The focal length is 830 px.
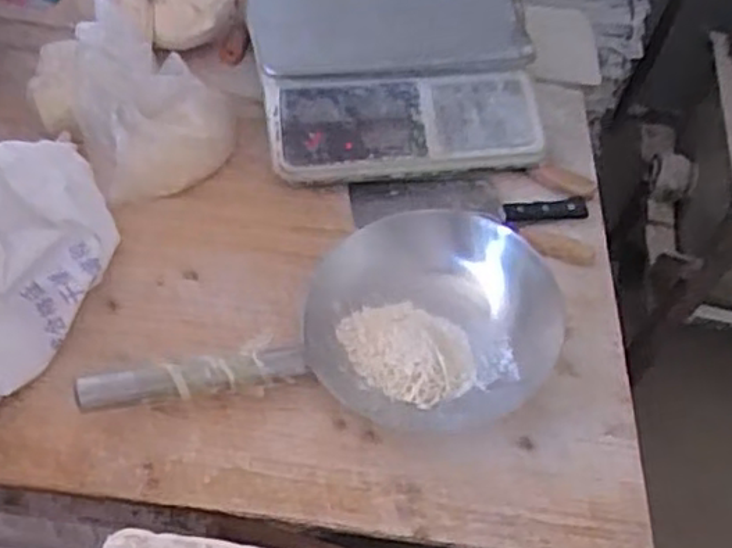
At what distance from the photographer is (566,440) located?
807 millimetres

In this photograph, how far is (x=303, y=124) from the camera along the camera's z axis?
3.156 feet

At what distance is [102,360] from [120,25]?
0.384 metres

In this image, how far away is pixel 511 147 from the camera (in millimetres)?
992

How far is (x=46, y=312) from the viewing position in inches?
30.54

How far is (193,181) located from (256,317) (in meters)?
0.199

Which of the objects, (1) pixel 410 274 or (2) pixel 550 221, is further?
(2) pixel 550 221

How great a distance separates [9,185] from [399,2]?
1.895ft

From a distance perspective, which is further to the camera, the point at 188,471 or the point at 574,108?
the point at 574,108

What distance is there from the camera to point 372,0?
111.1 centimetres

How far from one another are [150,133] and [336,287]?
0.913 ft

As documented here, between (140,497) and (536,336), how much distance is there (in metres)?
0.389

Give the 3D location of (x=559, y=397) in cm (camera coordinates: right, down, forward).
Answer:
(18.9, 12.2, 83.8)

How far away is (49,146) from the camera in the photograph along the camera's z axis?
2.839 ft

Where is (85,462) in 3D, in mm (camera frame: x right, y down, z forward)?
(-248, 168, 719)

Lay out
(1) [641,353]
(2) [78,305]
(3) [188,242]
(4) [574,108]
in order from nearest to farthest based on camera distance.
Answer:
(2) [78,305] < (3) [188,242] < (4) [574,108] < (1) [641,353]

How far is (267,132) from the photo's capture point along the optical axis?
37.54 inches

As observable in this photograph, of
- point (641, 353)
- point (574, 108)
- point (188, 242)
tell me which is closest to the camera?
point (188, 242)

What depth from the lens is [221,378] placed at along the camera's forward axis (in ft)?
2.457

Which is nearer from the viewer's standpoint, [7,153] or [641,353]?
[7,153]

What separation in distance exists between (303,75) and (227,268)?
252mm

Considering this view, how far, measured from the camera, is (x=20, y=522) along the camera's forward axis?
1026 millimetres

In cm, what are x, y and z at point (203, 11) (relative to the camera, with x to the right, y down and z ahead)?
(-20.9, -33.7, 105.7)
